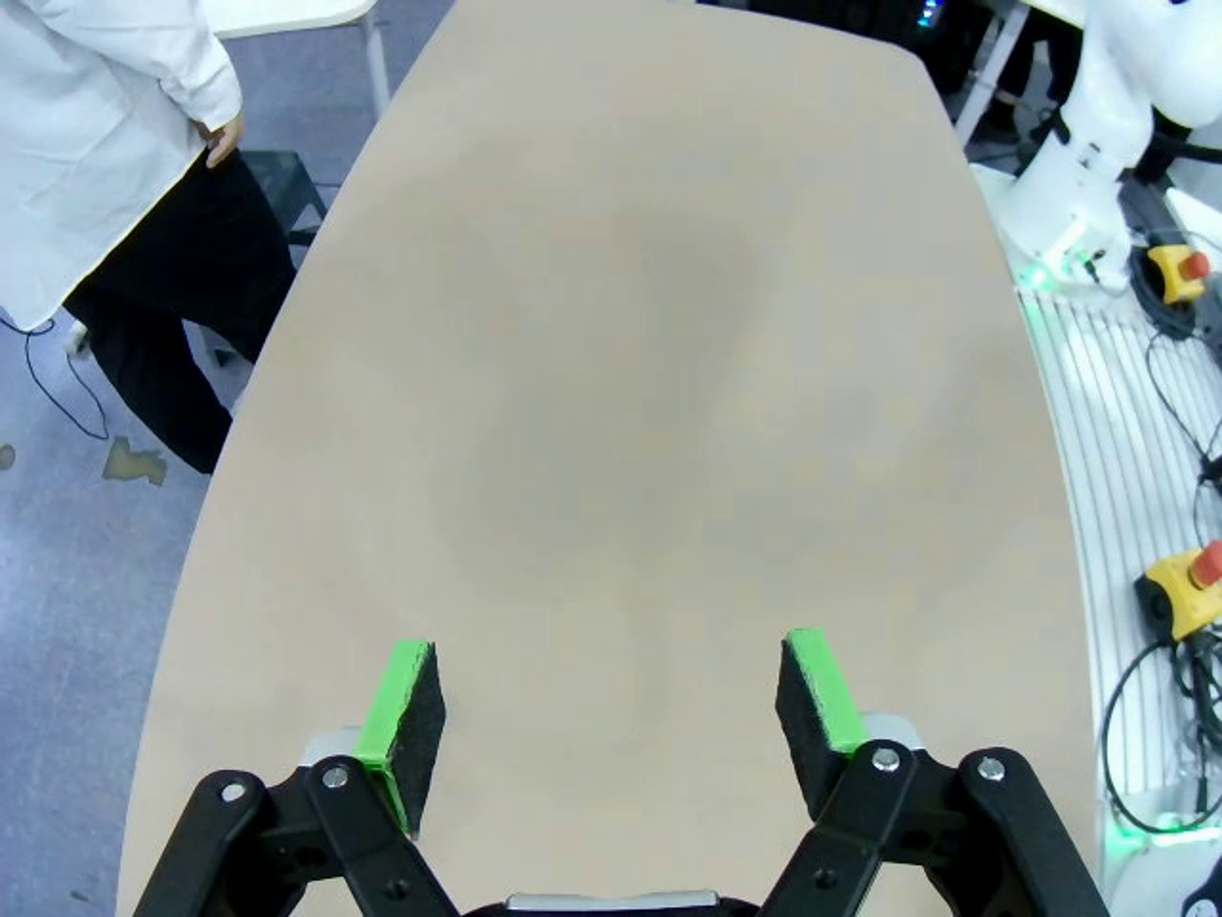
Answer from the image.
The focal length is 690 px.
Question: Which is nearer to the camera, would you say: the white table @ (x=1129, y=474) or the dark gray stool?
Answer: The white table

